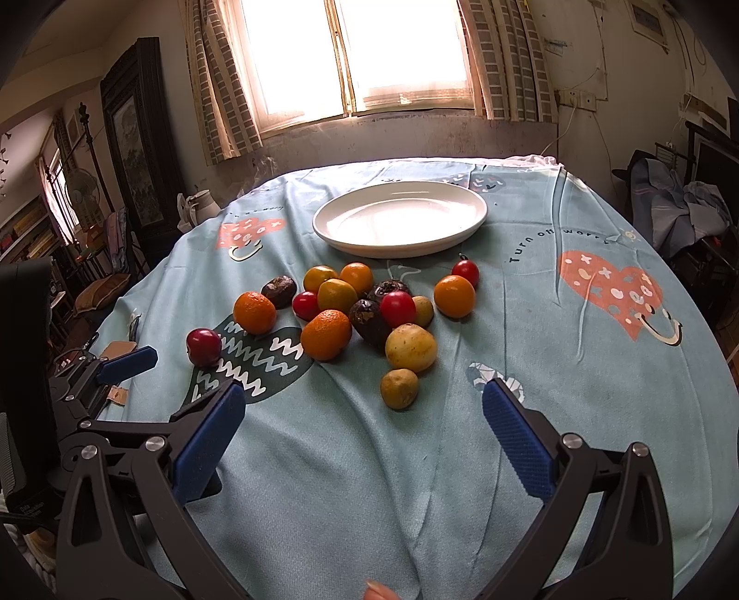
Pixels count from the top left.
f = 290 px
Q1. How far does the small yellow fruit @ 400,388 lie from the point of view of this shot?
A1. It's about 18.3 centimetres away.

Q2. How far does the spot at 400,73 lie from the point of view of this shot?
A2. It's about 91.1 centimetres away.

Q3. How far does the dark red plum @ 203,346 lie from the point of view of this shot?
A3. It's about 24.6 centimetres away.

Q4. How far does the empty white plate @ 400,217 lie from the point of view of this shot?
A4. It's about 42.8 centimetres away.

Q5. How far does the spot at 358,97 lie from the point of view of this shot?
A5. It's about 100.6 centimetres away.

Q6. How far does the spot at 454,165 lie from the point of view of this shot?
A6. It's about 62.9 centimetres away.

